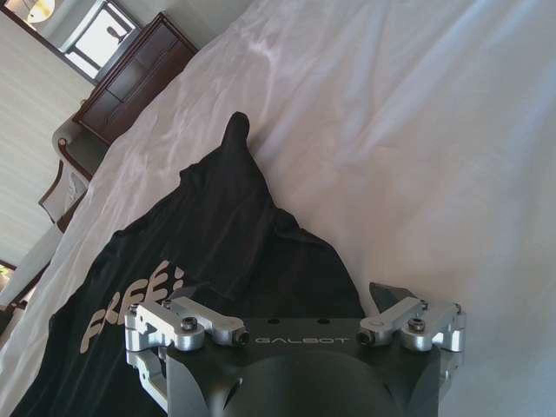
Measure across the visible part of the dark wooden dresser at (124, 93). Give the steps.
Actual size ≈ 109.1 cm
Endpoints: (92, 132), (178, 31)
Apparent size = √((178 − 92)² + (132 − 31)²) = 133 px
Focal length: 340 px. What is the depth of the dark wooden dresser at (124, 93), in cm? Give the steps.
Depth = focal length × actual size ÷ apparent size = 340 × 109.1 ÷ 133 = 278.9 cm
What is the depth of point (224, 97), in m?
0.646
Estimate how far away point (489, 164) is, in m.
0.194
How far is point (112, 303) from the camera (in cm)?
41.0
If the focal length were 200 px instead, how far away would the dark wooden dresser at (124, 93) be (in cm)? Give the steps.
Depth = focal length × actual size ÷ apparent size = 200 × 109.1 ÷ 133 = 164.1 cm
